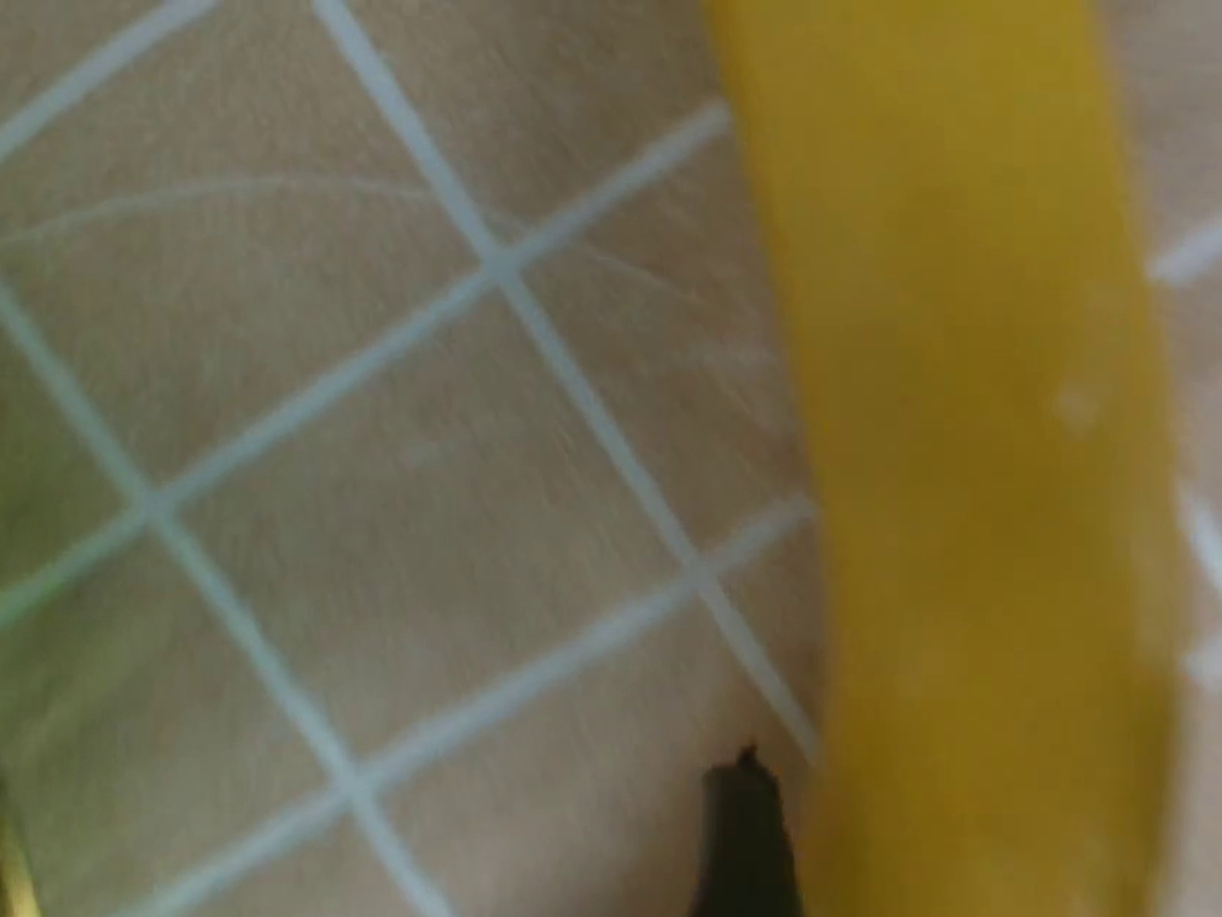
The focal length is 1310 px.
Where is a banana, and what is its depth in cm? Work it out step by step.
Pixel: (969, 364)
Edge pixels: (820, 532), (1176, 494)
Apparent size = sqrt((1176 - 820)^2 + (532 - 494)^2) = 358 px
Physical size: about 3.7 cm
Depth = focal length * physical size / apparent size = 1310 * 3.7 / 358 = 13.5 cm
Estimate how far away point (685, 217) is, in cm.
15.0
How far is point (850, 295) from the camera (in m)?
0.136
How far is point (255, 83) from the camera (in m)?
0.151
